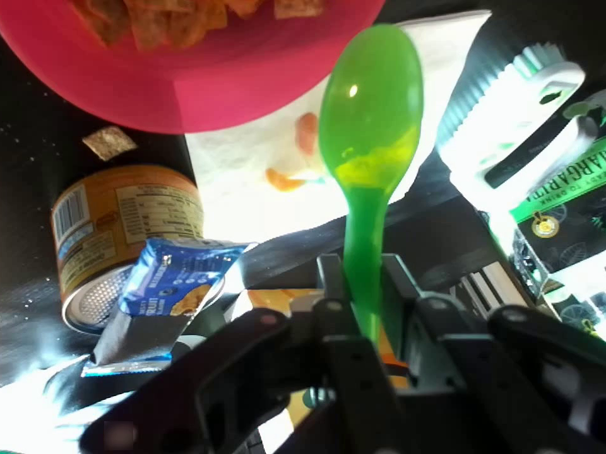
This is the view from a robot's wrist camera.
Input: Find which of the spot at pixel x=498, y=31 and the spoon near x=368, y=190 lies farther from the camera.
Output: The spot at pixel x=498, y=31 is further.
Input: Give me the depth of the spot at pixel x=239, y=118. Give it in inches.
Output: 9.2in or so.
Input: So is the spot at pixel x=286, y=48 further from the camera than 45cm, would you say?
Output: No.
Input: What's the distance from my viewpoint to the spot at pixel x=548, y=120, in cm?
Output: About 31.8cm.
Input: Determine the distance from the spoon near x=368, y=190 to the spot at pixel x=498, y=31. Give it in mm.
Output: Estimated: 180mm.
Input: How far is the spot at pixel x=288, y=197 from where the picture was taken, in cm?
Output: Depth: 31.7cm.
